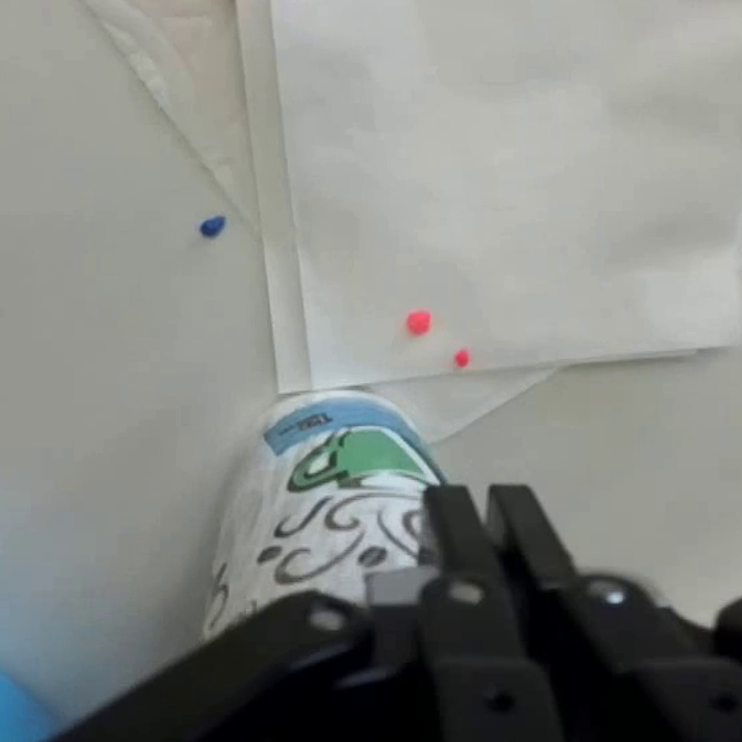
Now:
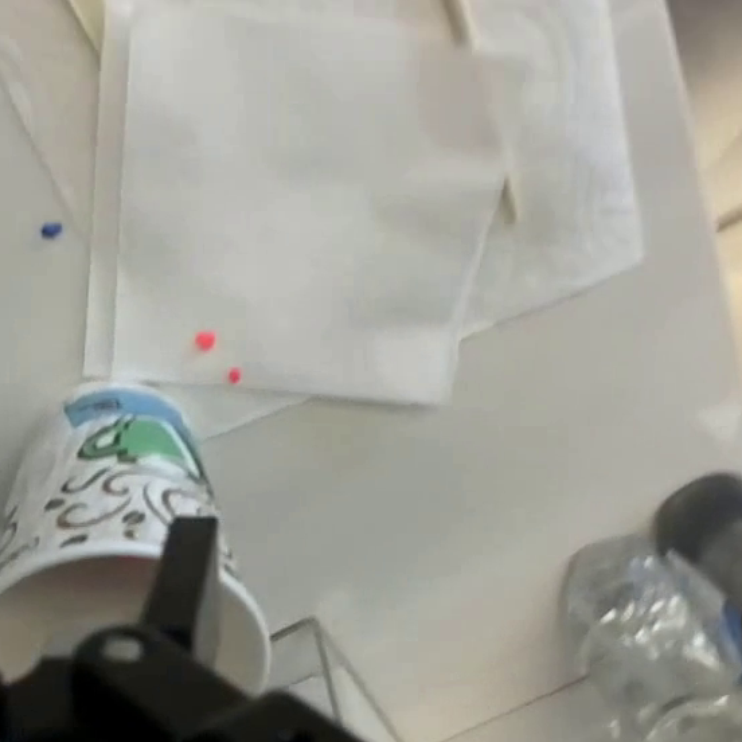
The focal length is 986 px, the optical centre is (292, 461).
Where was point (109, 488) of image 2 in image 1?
[334, 522]
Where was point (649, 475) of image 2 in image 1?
out of view
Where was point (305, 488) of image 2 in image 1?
[571, 484]
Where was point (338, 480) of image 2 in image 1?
[611, 467]
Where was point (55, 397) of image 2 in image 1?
[251, 424]
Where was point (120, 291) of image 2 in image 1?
[306, 282]
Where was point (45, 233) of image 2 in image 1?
[204, 231]
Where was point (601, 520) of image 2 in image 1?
out of view
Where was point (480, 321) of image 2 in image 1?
out of view
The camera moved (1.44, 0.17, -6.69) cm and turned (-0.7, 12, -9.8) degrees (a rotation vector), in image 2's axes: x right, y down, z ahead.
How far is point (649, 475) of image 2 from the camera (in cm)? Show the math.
Same point in image 1: out of view, so can't triangulate
Depth by eye ≈ 41.4 cm
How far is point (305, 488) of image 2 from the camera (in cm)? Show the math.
Same point in image 1: (571, 484)
Lens distortion: small
With the camera's turn undone = (571, 484) rotated by (0.7, -12, 9.8) degrees = (352, 500)
Parallax in x = 352 - 305 = 47 px
Pixels from centre = 352 - 292 = 60 px
Depth = (focal length · move right - pixels from centre · move ahead) / parallax = (986 · 1.44 - 60 · (-6.69)) / 47 = (1419.84 - (-401.4)) / 47 = 1821.24 / 47 = 38.7 cm
